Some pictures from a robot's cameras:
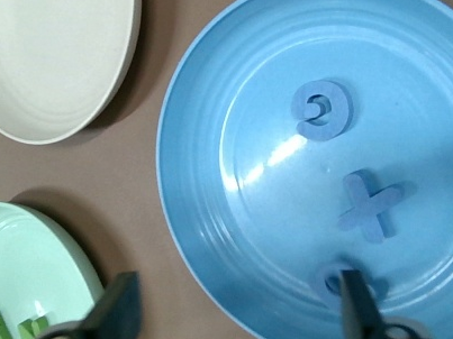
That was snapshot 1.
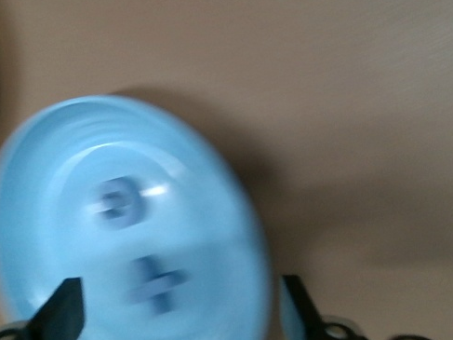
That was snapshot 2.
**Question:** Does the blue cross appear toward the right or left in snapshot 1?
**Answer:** right

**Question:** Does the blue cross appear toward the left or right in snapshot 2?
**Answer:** left

